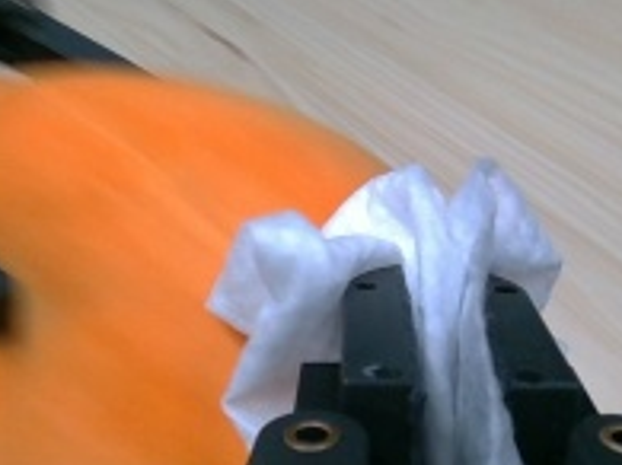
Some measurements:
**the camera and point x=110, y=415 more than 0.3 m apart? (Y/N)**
N

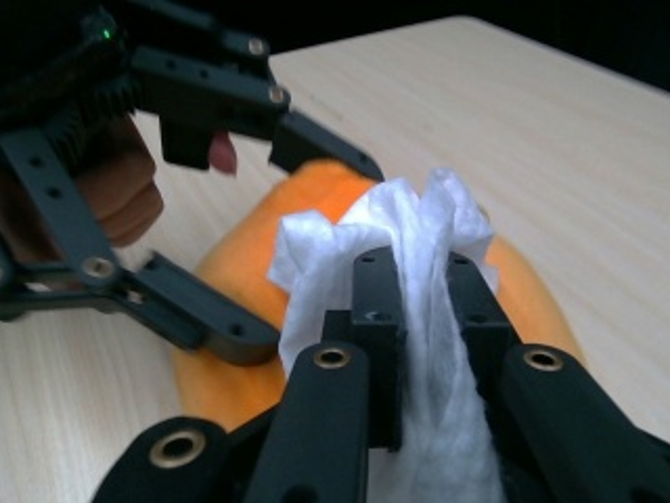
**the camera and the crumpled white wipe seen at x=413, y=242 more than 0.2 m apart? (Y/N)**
N

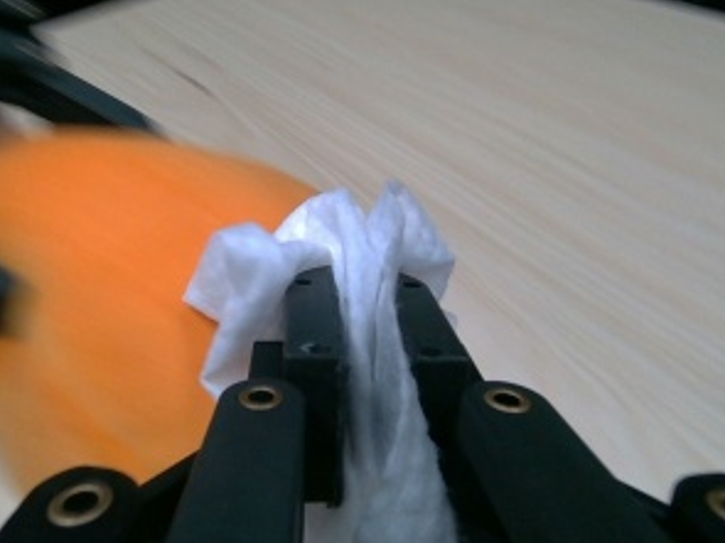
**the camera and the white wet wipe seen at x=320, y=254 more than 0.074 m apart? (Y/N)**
Y

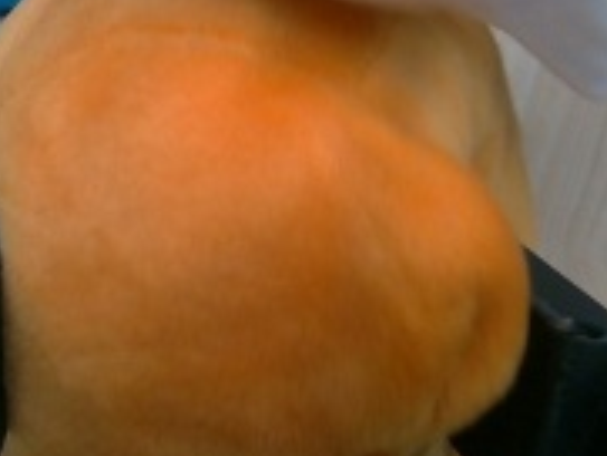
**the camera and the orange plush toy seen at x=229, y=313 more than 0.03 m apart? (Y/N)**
Y

